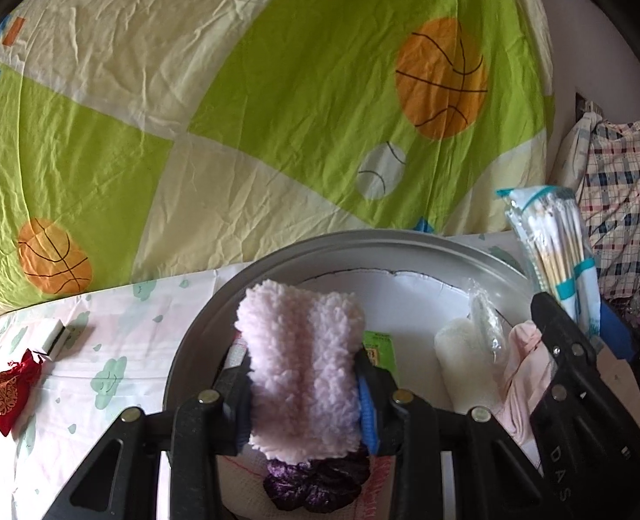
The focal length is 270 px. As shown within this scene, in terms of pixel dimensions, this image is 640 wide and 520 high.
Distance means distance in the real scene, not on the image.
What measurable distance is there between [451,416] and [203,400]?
81mm

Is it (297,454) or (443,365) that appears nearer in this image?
(297,454)

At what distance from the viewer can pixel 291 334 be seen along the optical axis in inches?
3.82

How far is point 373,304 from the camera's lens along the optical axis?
0.242 meters

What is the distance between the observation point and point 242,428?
0.069 m

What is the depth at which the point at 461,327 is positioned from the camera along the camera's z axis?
178 mm

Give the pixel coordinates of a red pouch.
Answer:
(6, 387)

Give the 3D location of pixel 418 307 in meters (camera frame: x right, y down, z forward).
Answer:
(0.093, 0.044, 0.236)

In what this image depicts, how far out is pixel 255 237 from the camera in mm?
319

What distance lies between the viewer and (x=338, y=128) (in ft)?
0.861

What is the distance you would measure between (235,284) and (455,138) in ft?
0.989

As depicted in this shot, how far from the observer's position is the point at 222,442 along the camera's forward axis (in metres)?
0.060

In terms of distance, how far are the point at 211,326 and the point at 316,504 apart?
132 millimetres

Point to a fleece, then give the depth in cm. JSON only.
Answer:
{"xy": [300, 365], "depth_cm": 9.0}

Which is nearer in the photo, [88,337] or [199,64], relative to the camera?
[199,64]

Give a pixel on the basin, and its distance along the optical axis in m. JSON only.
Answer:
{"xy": [209, 326], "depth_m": 0.166}

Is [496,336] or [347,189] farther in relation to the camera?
[347,189]

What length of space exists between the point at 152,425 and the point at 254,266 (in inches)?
5.97

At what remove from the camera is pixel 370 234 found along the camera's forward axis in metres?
0.246

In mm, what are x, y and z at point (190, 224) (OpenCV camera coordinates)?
(-153, -44, 289)
